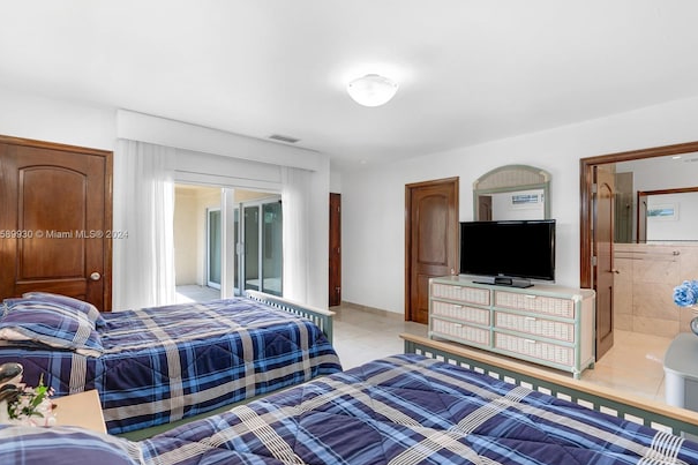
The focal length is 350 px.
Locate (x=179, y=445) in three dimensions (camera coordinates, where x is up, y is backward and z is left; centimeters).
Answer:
(-65, -106, 51)

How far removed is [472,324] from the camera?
3.83 m

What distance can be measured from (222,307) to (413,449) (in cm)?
232

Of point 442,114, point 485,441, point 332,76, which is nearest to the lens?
point 485,441

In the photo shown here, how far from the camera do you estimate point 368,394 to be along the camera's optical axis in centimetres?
140

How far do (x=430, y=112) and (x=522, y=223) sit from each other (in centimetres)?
151

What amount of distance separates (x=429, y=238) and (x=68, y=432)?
4.59m

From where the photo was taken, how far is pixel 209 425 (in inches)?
46.3

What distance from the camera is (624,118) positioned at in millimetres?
3202

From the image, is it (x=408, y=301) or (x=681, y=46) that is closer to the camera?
(x=681, y=46)

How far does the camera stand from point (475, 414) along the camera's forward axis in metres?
1.22

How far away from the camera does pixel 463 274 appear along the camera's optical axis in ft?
13.5

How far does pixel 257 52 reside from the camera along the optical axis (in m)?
2.17

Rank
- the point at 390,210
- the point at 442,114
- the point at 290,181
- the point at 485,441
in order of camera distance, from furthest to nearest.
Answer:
the point at 390,210 > the point at 290,181 > the point at 442,114 > the point at 485,441

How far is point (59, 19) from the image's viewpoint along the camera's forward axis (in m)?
1.86

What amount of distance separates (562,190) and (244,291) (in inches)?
154

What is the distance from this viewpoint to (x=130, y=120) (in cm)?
321

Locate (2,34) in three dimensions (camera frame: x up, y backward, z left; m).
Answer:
(1.12, -2.00, 1.95)

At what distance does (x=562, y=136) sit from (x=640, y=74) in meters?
1.20

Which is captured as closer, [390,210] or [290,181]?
[290,181]

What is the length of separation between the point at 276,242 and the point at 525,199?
3.11 meters

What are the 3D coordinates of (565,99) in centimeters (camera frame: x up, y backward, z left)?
(109, -290, -178)

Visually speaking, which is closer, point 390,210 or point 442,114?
point 442,114
